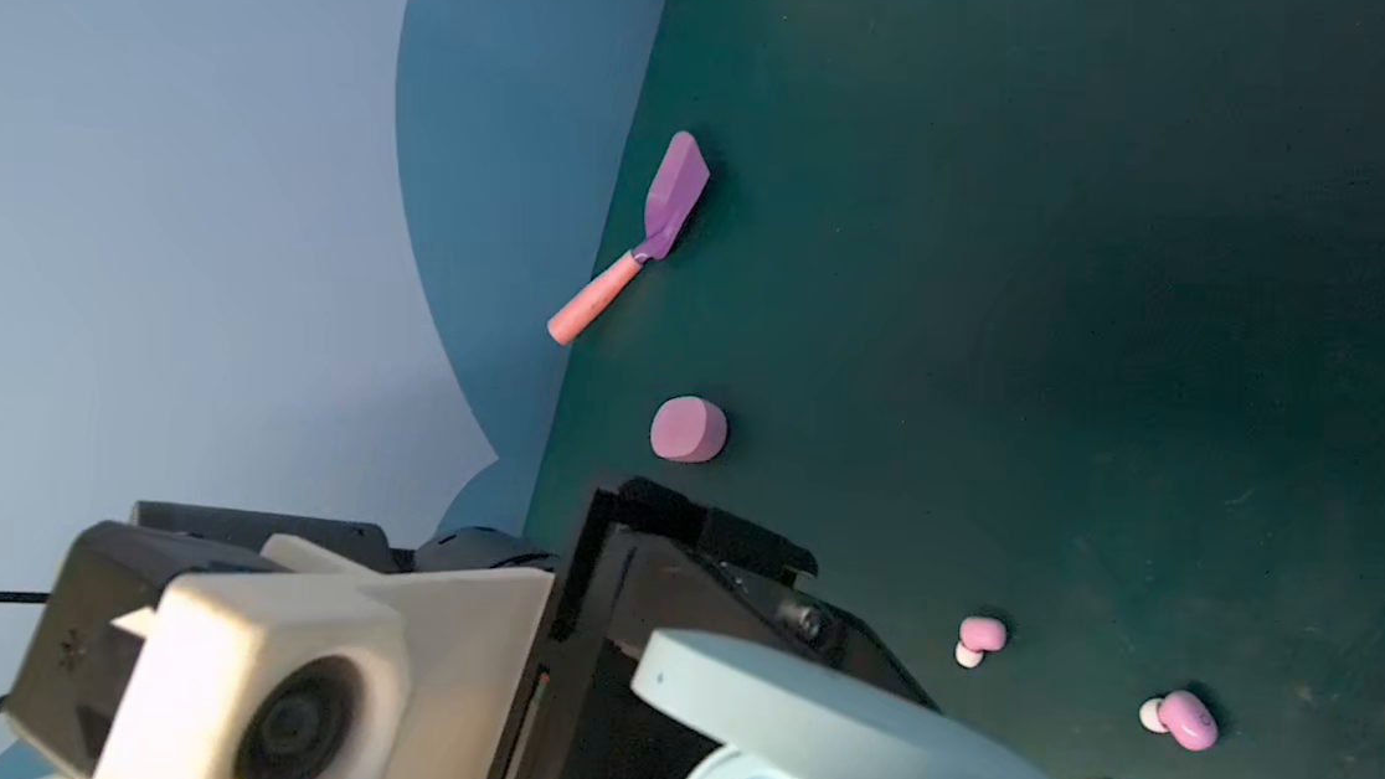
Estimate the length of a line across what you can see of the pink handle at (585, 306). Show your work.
Physical span ≈ 9.9 cm
Edge pixels: (554, 338), (637, 255)
Span in the image = sqrt((637 - 554)^2 + (338 - 255)^2) = 117 px
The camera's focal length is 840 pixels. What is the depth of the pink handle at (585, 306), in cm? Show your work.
Depth = focal length * physical span / span in the image = 840 * 9.9 / 117 = 71.1 cm
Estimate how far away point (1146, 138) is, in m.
0.40
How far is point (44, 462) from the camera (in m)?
0.59
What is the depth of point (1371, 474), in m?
0.31
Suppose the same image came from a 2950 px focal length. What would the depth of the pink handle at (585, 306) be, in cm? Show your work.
Depth = focal length * physical span / span in the image = 2950 * 9.9 / 117 = 249.6 cm
